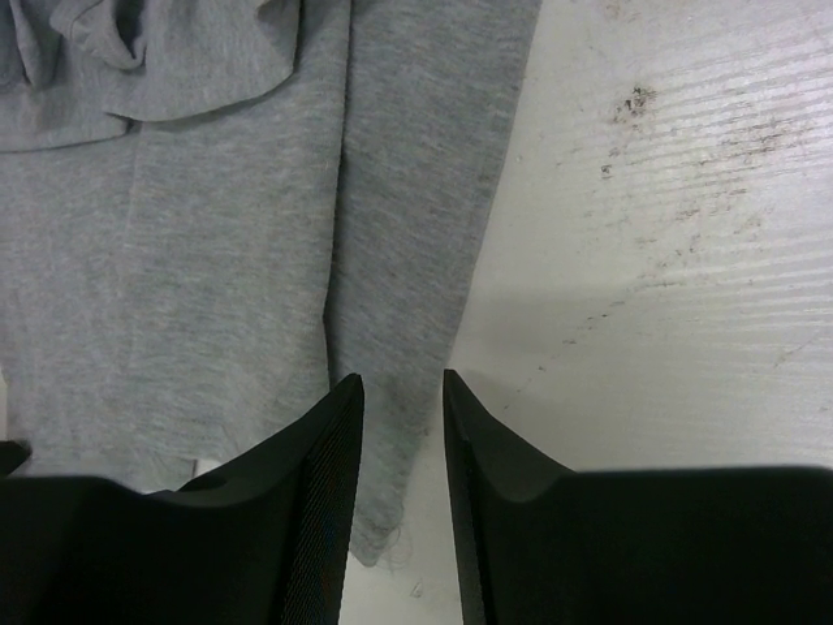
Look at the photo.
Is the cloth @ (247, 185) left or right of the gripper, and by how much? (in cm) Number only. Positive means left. +5.8
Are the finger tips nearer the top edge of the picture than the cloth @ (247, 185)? no
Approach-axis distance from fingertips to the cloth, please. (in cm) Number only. 7.8
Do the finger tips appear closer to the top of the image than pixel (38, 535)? yes
